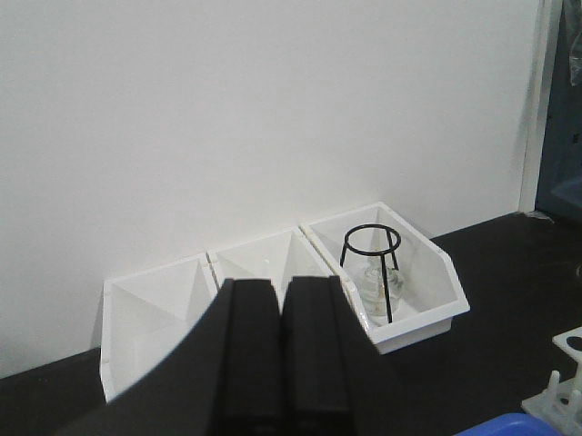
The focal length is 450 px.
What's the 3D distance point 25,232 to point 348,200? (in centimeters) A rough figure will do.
about 49cm
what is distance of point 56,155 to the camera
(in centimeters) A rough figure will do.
about 59cm
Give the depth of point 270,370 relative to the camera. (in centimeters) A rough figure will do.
about 9cm
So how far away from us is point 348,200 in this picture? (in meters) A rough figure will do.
about 0.77m
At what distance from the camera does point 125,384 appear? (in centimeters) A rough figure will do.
about 57cm
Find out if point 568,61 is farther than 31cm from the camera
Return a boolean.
true
